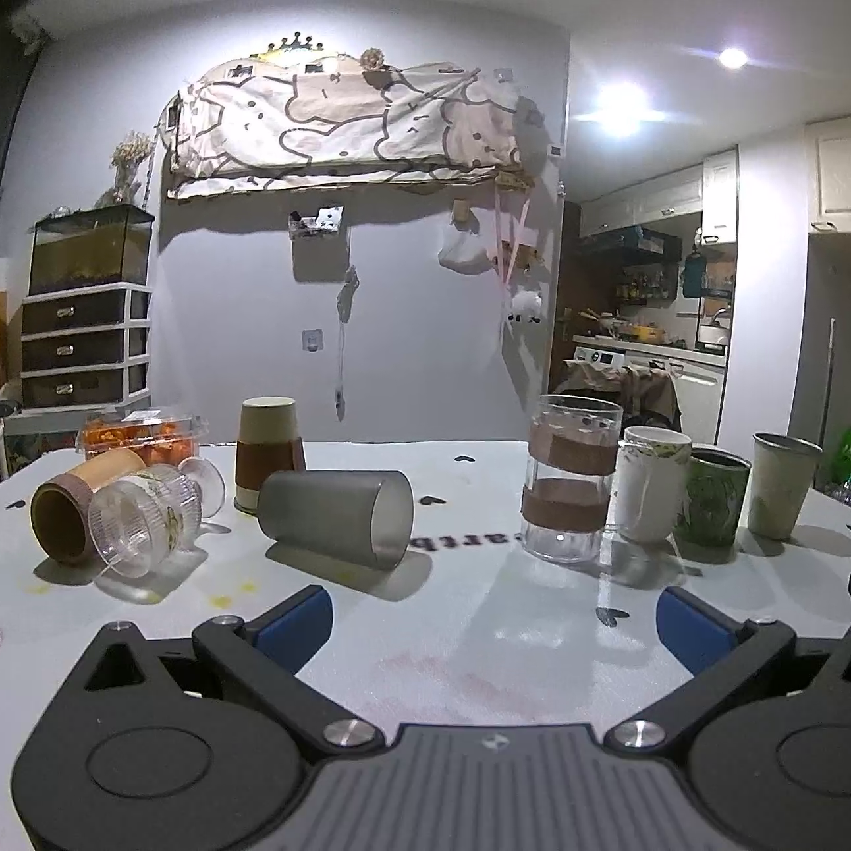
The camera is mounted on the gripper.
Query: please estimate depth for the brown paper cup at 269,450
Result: about 42.5 centimeters
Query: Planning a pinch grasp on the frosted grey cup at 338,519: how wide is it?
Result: about 6.6 centimeters
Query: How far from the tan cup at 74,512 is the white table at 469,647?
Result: about 33.0 centimeters
